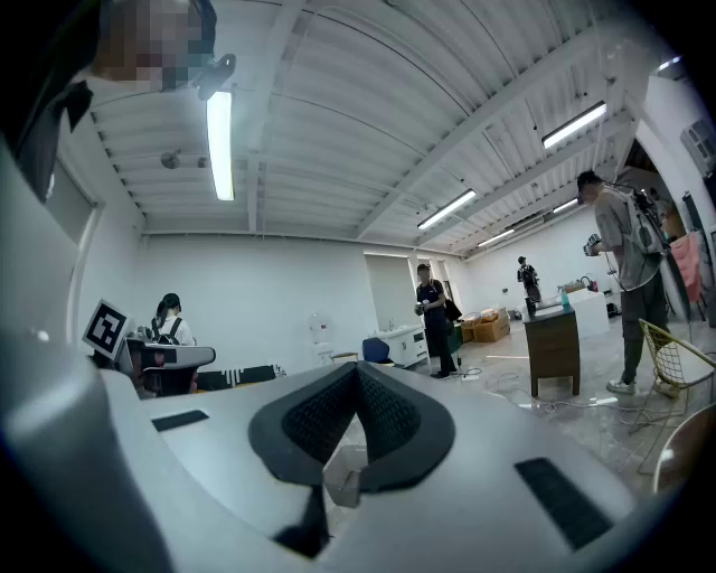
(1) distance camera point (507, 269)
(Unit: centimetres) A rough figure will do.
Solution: 416 cm.
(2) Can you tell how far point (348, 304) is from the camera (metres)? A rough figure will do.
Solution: Depth: 2.95 m.
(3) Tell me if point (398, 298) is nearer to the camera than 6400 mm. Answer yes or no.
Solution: yes
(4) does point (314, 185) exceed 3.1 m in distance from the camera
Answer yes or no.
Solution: no
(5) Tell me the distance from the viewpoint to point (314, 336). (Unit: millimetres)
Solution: It's roughly 2382 mm from the lens.
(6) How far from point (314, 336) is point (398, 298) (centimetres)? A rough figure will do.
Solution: About 208 cm, straight-line.
